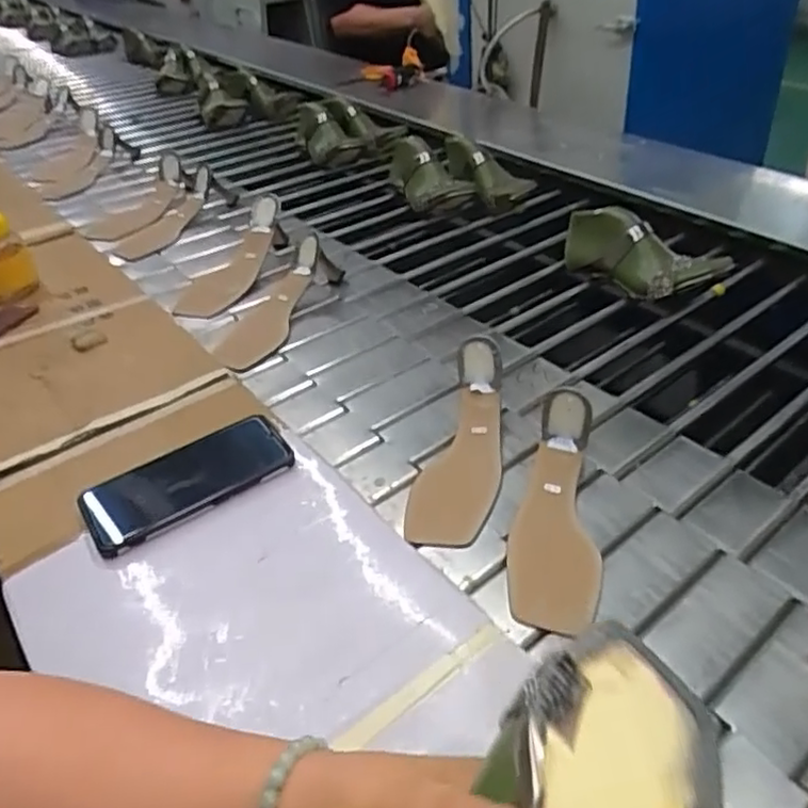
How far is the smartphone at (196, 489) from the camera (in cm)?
57.8
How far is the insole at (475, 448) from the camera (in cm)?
66.3
